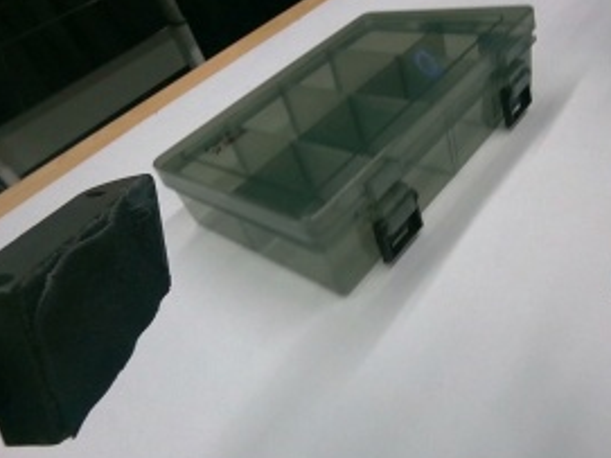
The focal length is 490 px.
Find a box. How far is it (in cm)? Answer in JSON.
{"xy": [440, 82], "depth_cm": 24.6}
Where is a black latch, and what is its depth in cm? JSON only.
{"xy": [397, 226], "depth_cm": 21.8}
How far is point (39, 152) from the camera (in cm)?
154.4
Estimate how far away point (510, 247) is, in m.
0.219
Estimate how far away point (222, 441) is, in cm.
18.4
